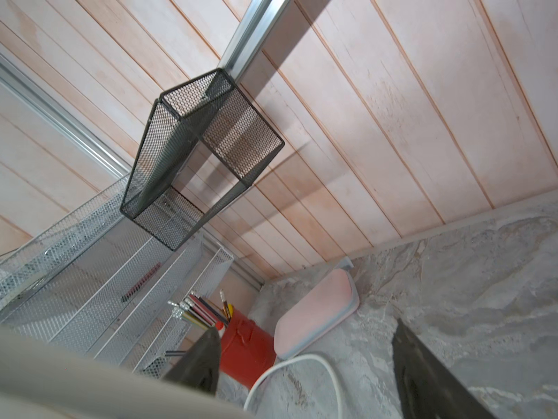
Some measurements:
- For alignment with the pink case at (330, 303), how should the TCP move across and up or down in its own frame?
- right 3.3 centimetres, then down 21.6 centimetres
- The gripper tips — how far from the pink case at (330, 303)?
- 30.7 centimetres
